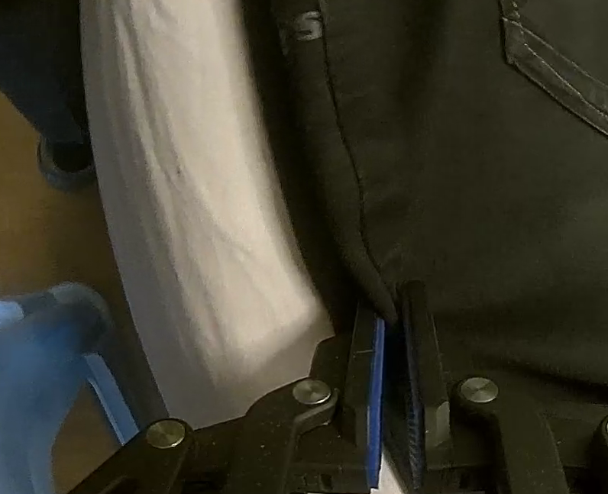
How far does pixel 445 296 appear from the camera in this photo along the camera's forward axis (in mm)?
101

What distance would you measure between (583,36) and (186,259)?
12.1 cm

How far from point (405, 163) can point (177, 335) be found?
0.06 metres

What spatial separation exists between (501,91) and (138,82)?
0.284 ft

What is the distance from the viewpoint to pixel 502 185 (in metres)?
0.10

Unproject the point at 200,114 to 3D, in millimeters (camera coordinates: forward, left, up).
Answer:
(100, 23, 28)

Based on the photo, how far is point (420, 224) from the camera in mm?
100

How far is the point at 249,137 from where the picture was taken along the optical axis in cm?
10.1

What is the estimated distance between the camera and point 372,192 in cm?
9.8

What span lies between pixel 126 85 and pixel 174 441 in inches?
3.11

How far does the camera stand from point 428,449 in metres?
0.07

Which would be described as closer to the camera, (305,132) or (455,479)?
(455,479)

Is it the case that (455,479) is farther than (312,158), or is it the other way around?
(312,158)

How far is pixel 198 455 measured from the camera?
0.07 meters

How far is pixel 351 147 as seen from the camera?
0.321ft

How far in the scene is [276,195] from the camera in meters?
0.10

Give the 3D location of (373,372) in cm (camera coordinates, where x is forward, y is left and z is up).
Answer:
(8.0, -1.1, -2.2)

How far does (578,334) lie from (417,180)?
5.7 cm

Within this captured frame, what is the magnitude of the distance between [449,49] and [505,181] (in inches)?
1.34

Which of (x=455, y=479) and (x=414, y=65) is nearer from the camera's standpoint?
(x=455, y=479)

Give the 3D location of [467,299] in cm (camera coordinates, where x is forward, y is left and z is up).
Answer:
(10.1, -3.6, -1.2)
